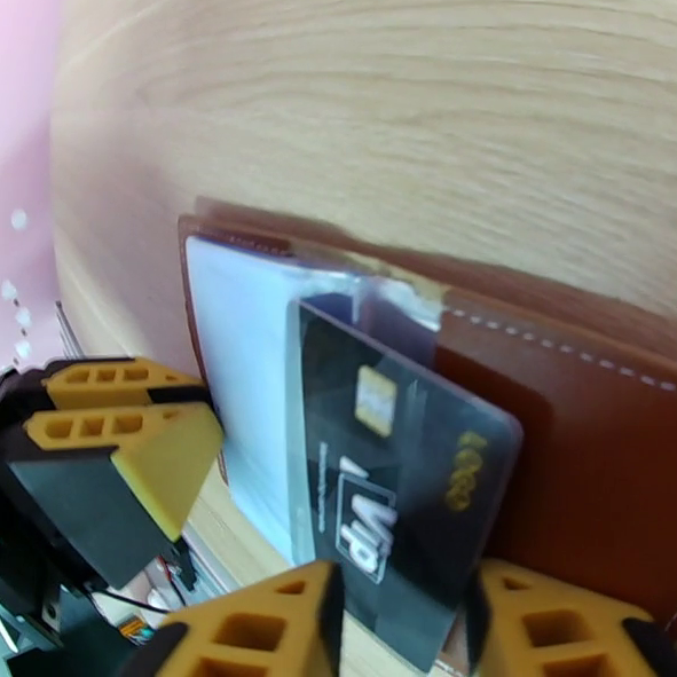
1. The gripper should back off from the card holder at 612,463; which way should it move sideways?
left
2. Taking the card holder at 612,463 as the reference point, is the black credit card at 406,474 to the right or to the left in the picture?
left
